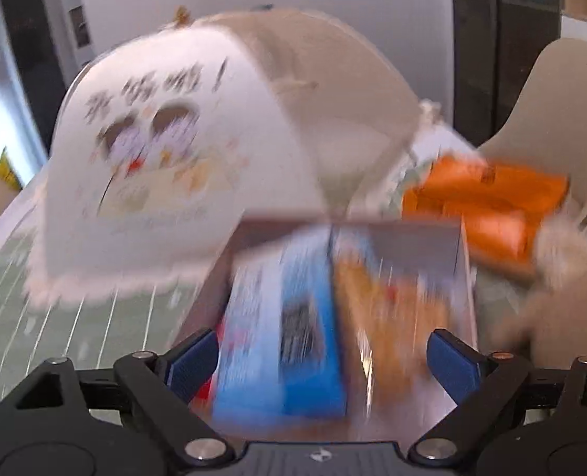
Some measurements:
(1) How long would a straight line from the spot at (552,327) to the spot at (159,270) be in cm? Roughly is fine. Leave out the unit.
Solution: 37
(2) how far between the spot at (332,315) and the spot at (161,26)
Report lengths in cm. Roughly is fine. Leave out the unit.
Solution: 182
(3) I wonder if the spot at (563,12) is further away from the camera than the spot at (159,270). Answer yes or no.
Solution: Yes.
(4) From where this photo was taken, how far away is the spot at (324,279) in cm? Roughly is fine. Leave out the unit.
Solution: 26
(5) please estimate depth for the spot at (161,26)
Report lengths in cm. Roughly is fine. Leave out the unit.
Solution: 158
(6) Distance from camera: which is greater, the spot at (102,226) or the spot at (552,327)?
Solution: spot at (102,226)
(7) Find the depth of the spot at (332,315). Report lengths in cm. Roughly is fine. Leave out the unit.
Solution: 24
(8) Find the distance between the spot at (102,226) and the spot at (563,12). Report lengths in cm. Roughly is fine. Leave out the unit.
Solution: 134
